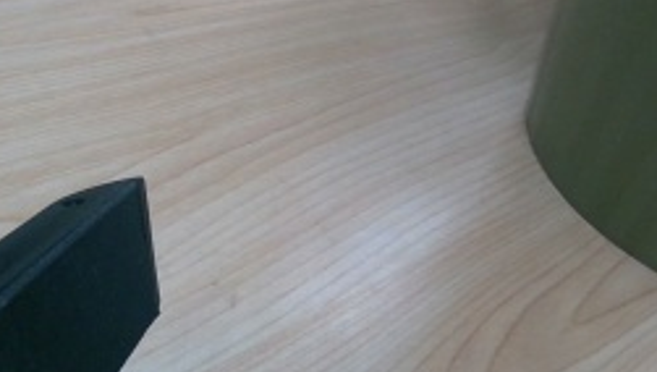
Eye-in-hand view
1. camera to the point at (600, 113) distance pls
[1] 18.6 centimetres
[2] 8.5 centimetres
1
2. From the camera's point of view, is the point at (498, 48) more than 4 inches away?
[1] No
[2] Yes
2
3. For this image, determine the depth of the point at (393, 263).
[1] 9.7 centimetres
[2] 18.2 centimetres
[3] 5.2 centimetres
2
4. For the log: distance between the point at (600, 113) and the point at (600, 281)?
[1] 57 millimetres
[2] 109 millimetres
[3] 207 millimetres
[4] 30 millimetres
1
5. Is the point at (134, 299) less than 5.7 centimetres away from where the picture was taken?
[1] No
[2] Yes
1
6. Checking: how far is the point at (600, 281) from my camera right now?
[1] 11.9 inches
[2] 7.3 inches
2
